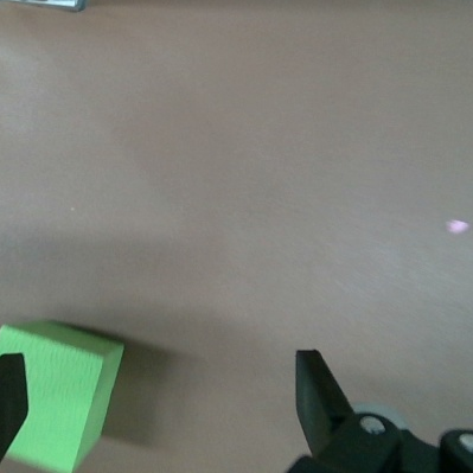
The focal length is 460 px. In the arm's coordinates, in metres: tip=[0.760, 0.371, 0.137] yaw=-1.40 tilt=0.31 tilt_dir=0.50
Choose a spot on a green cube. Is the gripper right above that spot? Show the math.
Green cube: pixel (72, 365)
Spot straight below the gripper: (196, 319)
Offset right in the picture: about -0.060 m
Offset up in the picture: about -0.017 m
Picture right, in the arm's axes = (cos(yaw), sin(yaw)) = (cos(-1.40), sin(-1.40)) = (0.170, -0.985)
Picture up, in the arm's axes = (-sin(yaw), cos(yaw)) = (0.985, 0.170)
Move = offset right * picture right + offset up * picture up = -0.060 * (0.170, -0.985) + (-0.017) * (0.985, 0.170) = (-0.027, 0.056) m
Target = tip + move = (0.760, 0.371) + (-0.027, 0.056) = (0.733, 0.427) m
Distance to move = sqrt((-0.027)^2 + 0.056^2) = 0.062 m
Lined up (within 0.02 m)? 0.062 >= 0.02, so no
